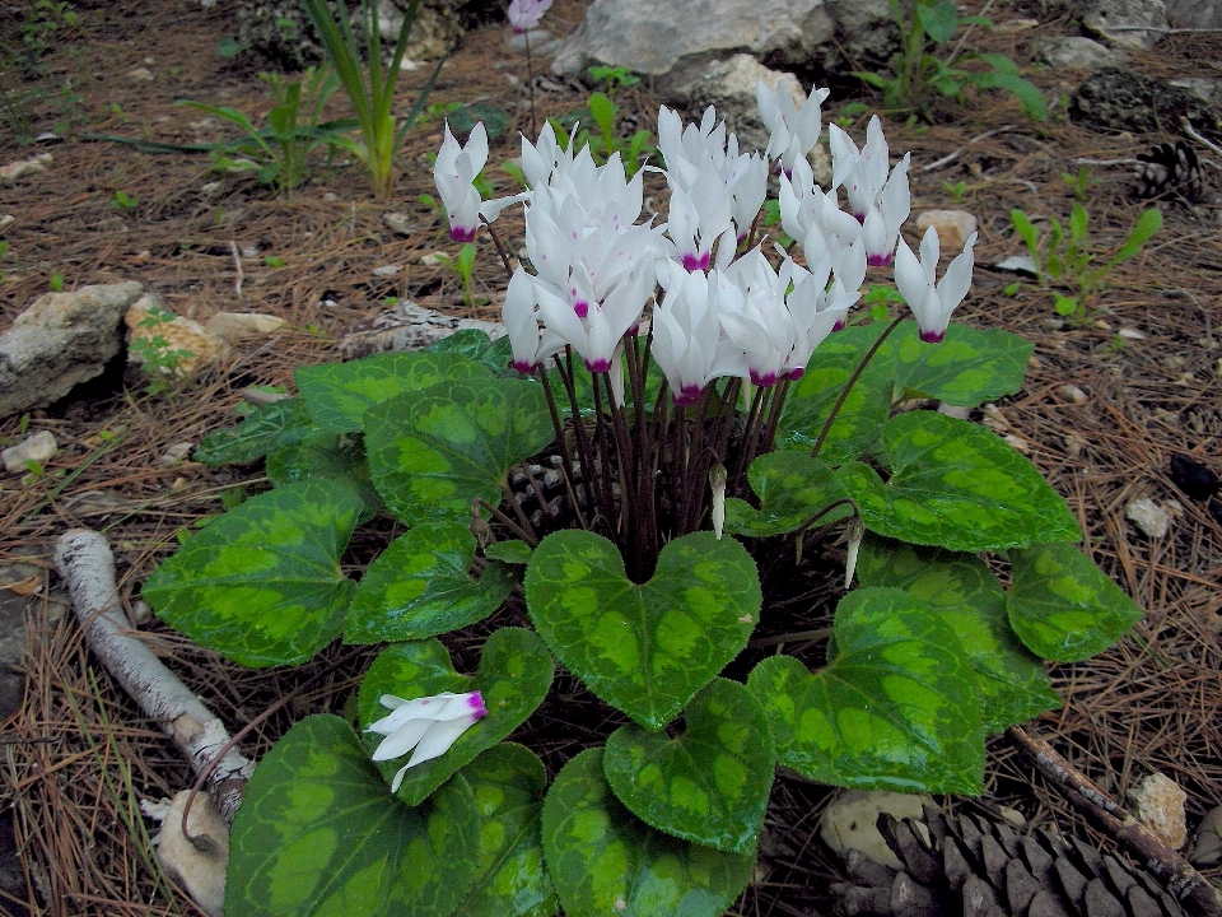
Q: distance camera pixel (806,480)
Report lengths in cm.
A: 52.2 cm
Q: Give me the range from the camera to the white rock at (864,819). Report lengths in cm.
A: 49.3 cm
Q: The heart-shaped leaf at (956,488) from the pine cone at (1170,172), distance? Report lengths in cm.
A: 59.1 cm
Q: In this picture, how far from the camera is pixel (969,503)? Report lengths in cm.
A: 53.3 cm
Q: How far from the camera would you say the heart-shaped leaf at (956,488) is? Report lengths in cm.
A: 54.3 cm
